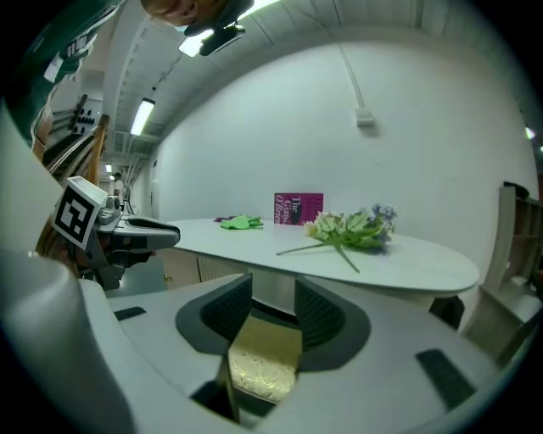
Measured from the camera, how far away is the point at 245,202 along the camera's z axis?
0.883 meters

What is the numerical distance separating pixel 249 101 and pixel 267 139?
46.0 cm

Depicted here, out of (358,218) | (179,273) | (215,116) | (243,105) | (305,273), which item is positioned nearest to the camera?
(305,273)

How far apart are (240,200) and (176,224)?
1.475 feet

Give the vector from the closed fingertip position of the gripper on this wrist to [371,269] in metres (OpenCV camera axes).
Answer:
(0.175, 0.041, 0.071)

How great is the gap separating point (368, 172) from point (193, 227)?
85.0cm

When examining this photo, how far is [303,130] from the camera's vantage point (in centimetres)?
66.0

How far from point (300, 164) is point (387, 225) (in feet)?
1.801

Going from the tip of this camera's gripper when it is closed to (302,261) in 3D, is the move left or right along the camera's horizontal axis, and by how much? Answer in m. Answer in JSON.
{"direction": "right", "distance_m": 0.063}

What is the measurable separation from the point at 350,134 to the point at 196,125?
1624 millimetres

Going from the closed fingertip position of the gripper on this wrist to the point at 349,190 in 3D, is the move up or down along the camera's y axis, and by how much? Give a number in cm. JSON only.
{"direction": "up", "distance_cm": 16.8}

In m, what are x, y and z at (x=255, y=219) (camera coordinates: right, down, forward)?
(-0.079, 0.029, 0.613)

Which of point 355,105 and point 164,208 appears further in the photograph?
point 164,208

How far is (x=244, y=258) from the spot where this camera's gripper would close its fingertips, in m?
0.148

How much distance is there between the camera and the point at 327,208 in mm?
626

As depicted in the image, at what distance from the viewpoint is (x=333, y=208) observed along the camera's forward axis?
612 millimetres

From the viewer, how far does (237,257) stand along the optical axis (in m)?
0.245

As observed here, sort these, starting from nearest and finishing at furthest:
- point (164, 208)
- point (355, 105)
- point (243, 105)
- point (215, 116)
point (355, 105) → point (243, 105) → point (215, 116) → point (164, 208)

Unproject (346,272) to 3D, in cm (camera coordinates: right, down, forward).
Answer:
(11.8, 9.3, 17.8)

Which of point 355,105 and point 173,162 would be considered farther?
point 173,162

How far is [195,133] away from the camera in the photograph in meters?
1.238

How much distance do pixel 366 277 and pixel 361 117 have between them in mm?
722

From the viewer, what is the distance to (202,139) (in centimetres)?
115.4

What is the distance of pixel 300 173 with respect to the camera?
2.251 feet

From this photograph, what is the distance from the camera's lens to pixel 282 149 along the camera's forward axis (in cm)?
72.8

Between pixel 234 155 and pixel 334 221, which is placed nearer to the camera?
pixel 334 221

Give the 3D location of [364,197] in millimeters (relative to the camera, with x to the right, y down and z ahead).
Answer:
(439, -80, 535)
